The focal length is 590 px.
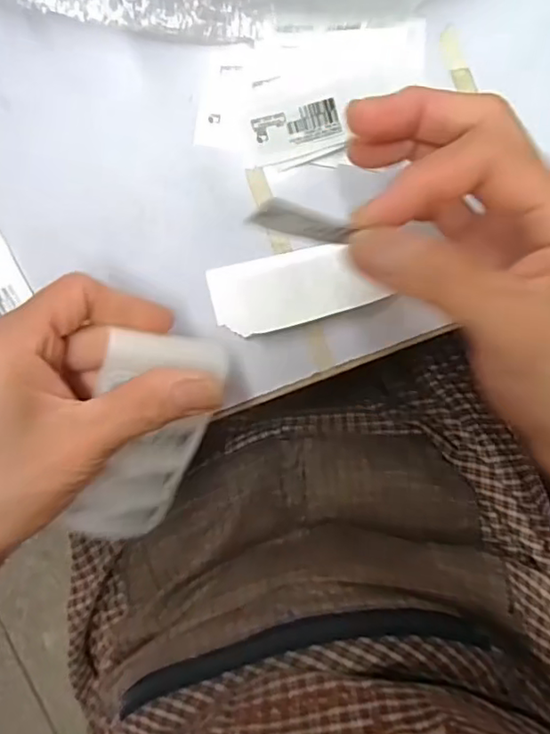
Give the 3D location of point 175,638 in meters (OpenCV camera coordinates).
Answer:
(-0.059, 0.156, 0.382)

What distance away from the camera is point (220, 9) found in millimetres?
259

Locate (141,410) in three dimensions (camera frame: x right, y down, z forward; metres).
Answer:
(-0.047, 0.012, 0.213)

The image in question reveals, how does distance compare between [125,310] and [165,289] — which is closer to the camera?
[125,310]

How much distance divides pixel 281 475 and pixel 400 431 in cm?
8.7

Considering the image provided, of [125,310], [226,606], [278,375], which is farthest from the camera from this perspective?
[226,606]

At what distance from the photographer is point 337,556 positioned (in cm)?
37.5

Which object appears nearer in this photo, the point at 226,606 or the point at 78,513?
the point at 78,513

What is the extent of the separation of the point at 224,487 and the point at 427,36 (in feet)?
0.962

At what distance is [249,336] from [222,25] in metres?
0.156

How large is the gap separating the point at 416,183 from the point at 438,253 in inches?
0.90

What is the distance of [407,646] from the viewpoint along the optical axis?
33.6cm

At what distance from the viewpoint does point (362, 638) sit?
0.335 metres

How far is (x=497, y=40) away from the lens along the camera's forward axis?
10.94 inches

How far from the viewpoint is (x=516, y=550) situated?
398 mm

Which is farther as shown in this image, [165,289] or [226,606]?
[226,606]

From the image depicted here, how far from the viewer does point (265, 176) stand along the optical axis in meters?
0.294

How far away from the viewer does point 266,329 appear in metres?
0.305

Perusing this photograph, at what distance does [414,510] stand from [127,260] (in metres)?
0.237

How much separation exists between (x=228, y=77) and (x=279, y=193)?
0.064 meters

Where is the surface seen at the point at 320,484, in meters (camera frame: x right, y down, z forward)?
(0.031, 0.072, 0.409)

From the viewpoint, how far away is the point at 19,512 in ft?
0.684

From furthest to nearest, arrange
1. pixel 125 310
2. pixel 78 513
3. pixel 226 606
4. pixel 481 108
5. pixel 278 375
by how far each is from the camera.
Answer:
1. pixel 226 606
2. pixel 278 375
3. pixel 78 513
4. pixel 125 310
5. pixel 481 108
